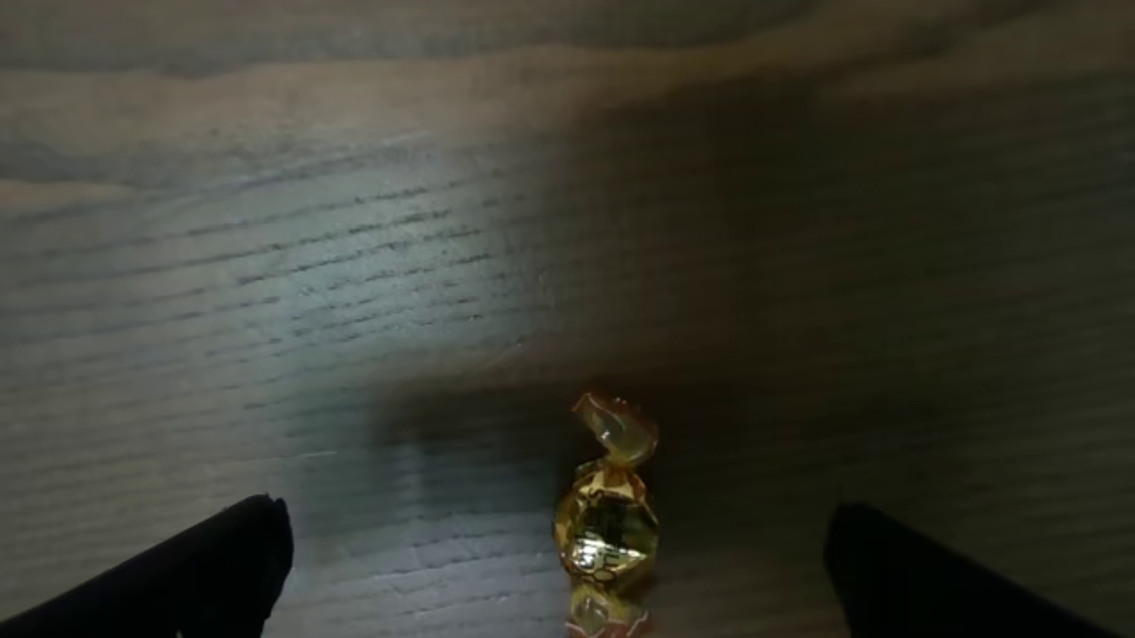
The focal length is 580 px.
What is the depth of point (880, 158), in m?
0.117
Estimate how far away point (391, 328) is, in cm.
11.9
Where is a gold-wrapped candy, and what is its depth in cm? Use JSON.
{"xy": [605, 514], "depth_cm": 11.3}
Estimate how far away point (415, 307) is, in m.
0.119
